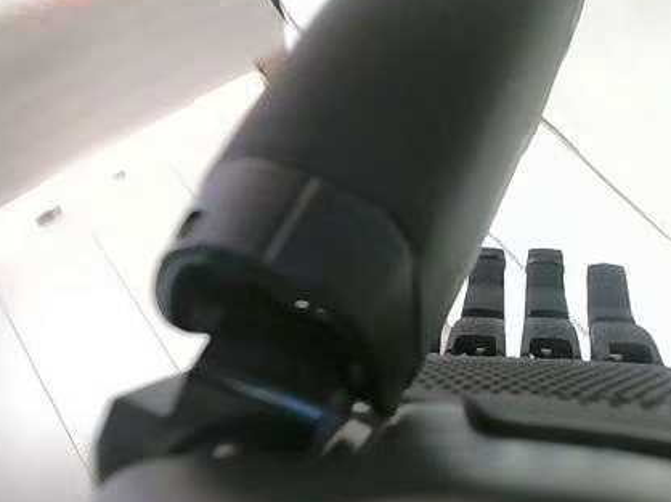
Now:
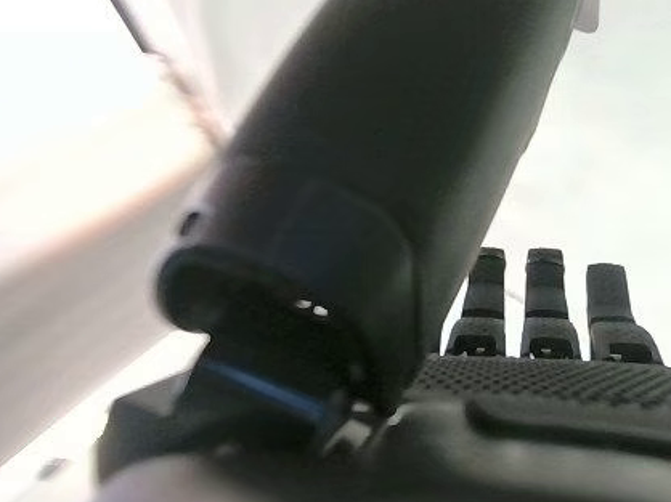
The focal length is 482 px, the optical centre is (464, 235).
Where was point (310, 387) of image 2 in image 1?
on the gripper
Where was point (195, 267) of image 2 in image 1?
on the gripper
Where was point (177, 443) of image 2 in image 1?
on the gripper
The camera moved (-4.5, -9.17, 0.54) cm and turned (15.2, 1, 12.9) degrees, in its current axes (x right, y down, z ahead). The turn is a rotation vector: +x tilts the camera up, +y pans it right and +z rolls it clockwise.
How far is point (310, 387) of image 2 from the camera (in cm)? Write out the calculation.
In image 1: it moves with the camera, so can't triangulate
Estimated depth ≈ 5.3 cm
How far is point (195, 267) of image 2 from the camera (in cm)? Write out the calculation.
In image 1: it moves with the camera, so can't triangulate
Estimated depth ≈ 4.9 cm
